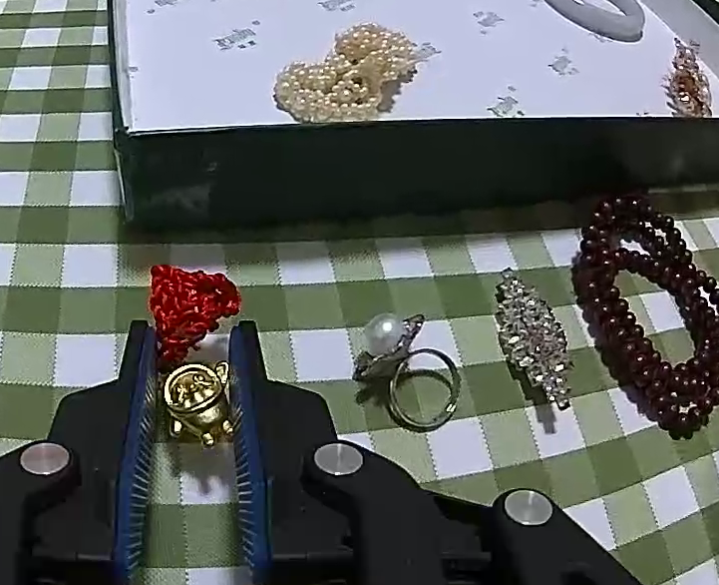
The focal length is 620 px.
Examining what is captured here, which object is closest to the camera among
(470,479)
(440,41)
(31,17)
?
(470,479)

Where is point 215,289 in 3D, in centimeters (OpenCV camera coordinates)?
(-3.1, -0.1, 13.0)

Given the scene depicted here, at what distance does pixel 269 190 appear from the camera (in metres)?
0.16

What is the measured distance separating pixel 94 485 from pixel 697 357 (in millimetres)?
166

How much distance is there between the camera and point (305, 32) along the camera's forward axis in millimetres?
233

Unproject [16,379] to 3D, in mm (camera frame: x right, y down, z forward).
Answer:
(-78, 23, 127)

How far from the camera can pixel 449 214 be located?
0.623 ft

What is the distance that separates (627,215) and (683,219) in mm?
50

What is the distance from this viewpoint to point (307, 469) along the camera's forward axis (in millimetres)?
83

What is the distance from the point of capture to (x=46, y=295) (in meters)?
0.14

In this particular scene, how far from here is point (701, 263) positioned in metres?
0.20

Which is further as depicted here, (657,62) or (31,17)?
(657,62)

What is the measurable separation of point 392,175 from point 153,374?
89 millimetres

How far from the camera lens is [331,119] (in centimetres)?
19.4

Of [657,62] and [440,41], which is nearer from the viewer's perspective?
[440,41]

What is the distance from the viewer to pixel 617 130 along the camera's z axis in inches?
7.12

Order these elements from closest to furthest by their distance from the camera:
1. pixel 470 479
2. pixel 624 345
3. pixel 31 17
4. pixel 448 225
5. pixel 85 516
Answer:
pixel 85 516 → pixel 470 479 → pixel 624 345 → pixel 448 225 → pixel 31 17

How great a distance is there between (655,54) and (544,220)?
0.18 metres

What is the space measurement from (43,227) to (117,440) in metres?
0.10

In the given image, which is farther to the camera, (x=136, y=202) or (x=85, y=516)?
(x=136, y=202)

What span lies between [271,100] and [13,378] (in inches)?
4.96

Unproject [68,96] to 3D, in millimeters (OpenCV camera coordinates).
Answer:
(-98, -66, 185)

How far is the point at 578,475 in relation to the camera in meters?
0.15
